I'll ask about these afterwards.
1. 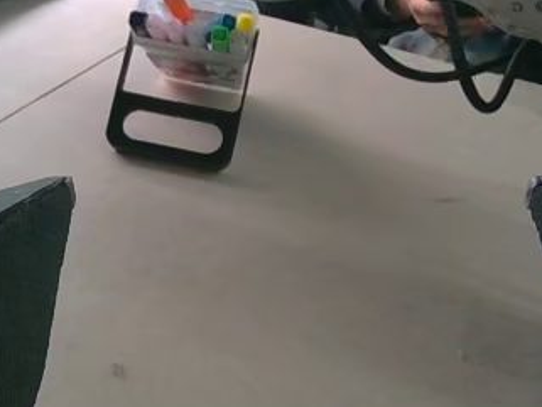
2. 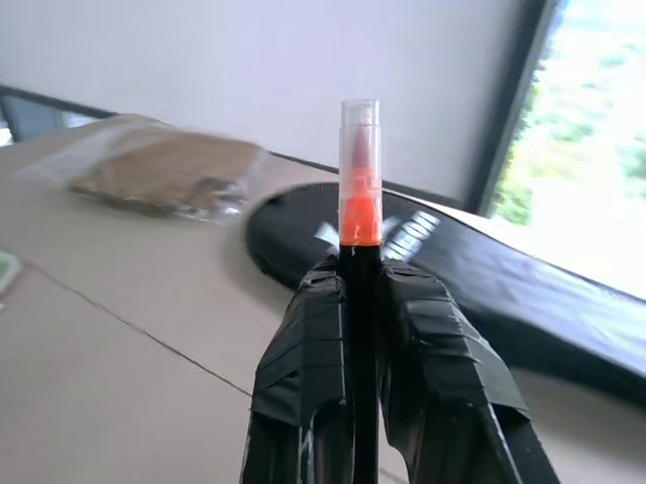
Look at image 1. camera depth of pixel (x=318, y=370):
0.252 metres.
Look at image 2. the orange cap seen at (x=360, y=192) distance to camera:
0.094 metres.
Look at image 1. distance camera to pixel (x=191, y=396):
0.229 metres.
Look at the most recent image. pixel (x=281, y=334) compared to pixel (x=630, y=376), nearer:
Pixel (x=281, y=334).
